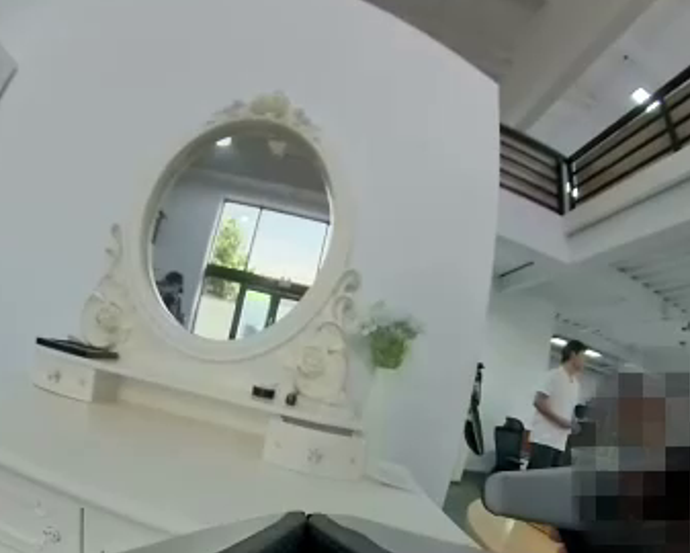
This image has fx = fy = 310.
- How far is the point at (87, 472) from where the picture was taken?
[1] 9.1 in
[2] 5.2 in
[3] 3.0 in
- 1
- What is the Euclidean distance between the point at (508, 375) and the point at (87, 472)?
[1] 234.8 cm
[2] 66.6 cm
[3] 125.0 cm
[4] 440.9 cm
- 4
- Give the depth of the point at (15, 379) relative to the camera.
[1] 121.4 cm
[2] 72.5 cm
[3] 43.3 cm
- 3
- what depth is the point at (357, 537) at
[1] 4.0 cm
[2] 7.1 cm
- 2
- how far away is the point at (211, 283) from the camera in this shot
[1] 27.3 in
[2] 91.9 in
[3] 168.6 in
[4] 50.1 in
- 1
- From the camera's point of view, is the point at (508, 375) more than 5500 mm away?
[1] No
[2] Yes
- 1
